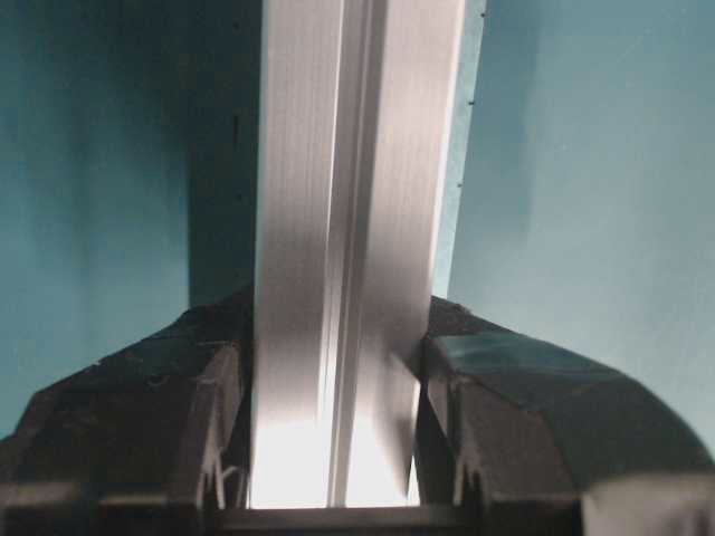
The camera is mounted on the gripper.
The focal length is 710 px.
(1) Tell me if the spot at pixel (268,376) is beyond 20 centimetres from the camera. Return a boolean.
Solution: false
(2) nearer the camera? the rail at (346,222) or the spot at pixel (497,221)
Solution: the rail at (346,222)
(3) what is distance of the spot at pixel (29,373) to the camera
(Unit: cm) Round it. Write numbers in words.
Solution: nineteen centimetres
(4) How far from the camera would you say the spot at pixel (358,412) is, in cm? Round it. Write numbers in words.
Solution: twelve centimetres
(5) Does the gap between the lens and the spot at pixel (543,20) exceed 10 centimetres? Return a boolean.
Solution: true
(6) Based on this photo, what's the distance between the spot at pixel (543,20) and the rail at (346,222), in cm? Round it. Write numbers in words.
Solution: eight centimetres
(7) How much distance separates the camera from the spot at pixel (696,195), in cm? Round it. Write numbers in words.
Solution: eighteen centimetres
